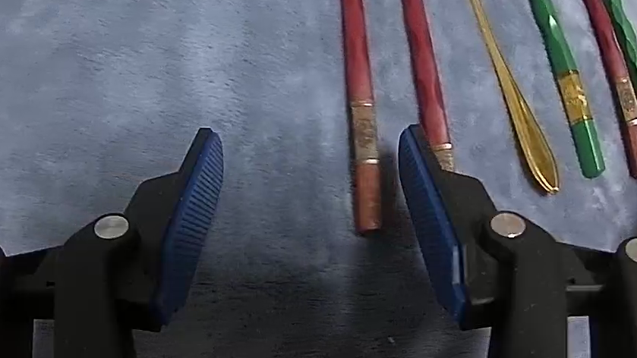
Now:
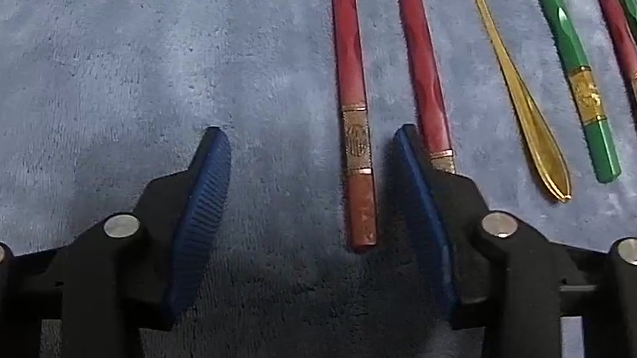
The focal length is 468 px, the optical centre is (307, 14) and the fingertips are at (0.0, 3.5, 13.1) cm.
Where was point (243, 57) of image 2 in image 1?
[260, 56]
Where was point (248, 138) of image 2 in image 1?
[265, 131]
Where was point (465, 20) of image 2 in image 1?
[464, 25]
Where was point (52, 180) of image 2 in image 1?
[76, 170]
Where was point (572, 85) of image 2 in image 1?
[561, 87]
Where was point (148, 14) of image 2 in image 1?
[169, 14]
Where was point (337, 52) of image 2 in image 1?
[346, 53]
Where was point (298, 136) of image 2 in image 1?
[311, 130]
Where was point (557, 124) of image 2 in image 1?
[547, 122]
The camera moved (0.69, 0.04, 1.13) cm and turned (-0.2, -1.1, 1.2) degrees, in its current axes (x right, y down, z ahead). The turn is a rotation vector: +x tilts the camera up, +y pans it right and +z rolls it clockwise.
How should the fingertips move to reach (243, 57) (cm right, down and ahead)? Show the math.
Same point in image 1: (260, 56)
Lens distortion: small
With the camera's turn undone = (260, 56) rotated by (0.2, 1.1, -1.2) degrees = (270, 55)
Parallax in x = 270 - 243 = 27 px
Pixels from centre = 270 - 307 = -37 px
Depth = (focal length * move right - pixels from centre * move ahead) / parallax = (468 * 0.69 - (-37) * 1.13) / 27 = (322.92 - (-41.81)) / 27 = 364.73 / 27 = 13.5 cm
Right of the camera = (x - centre x) * depth / focal length = (243 - 307) * 13.5 / 468 = -1.8 cm
Down from the camera = (y - centre y) * depth / focal length = (57 - 14) * 13.5 / 468 = 1.2 cm
Offset = (right, down, depth) - fingertips = (-1.8, 1.2, 13.5) - (0.0, 3.5, 13.1) = (-1.8, -2.3, 0.4) cm
If I closed now, would that point be between the fingertips? no
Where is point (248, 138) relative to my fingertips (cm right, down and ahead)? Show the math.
Same point in image 1: (265, 131)
Lens distortion: small
With the camera's turn undone = (265, 131) rotated by (0.2, 1.1, -1.2) degrees = (277, 130)
Parallax in x = 277 - 248 = 29 px
Pixels from centre = 277 - 307 = -30 px
Depth = (focal length * move right - pixels from centre * move ahead) / parallax = (468 * 0.69 - (-30) * 1.13) / 29 = (322.92 - (-33.9)) / 29 = 356.82 / 29 = 12.3 cm
Right of the camera = (x - centre x) * depth / focal length = (248 - 307) * 12.3 / 468 = -1.6 cm
Down from the camera = (y - centre y) * depth / focal length = (138 - 14) * 12.3 / 468 = 3.3 cm
Offset = (right, down, depth) - fingertips = (-1.6, 3.3, 12.3) - (0.0, 3.5, 13.1) = (-1.6, -0.2, -0.8) cm
If I closed now, would that point be between the fingertips? yes
